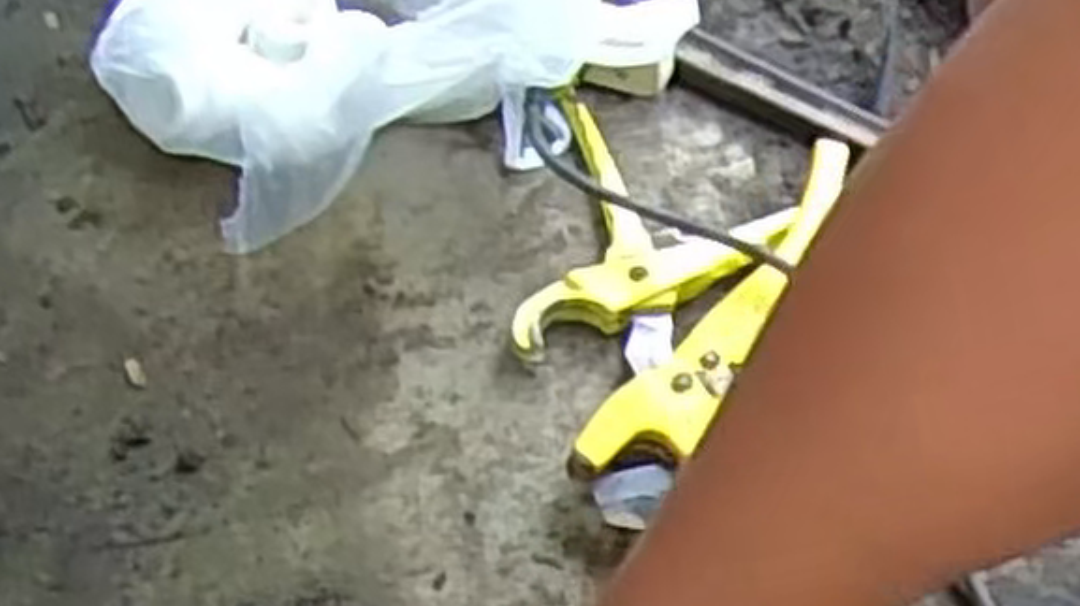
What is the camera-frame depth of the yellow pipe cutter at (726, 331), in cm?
70.0
